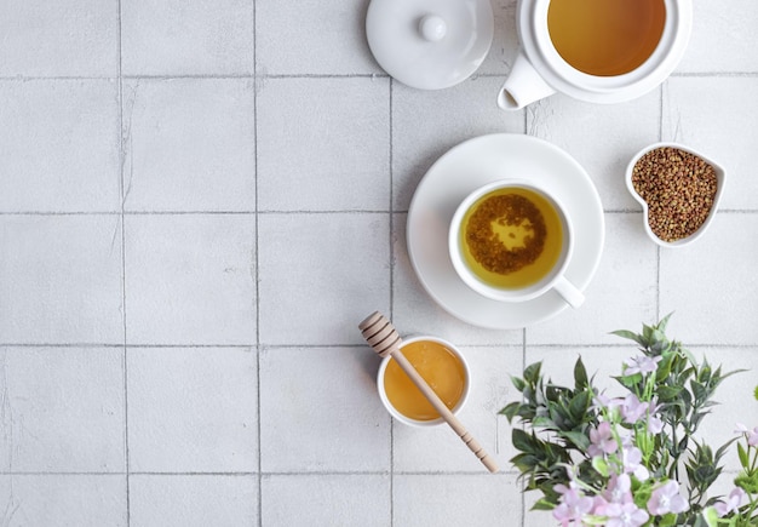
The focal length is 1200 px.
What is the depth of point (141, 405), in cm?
93.6
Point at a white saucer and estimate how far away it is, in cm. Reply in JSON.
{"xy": [482, 172], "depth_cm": 88.8}
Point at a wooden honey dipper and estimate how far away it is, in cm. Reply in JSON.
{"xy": [391, 347], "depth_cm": 87.7}
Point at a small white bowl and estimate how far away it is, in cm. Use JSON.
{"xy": [644, 204], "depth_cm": 89.3}
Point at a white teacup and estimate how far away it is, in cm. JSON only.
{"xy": [524, 236], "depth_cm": 88.2}
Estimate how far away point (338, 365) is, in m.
0.926
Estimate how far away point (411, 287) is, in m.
0.920
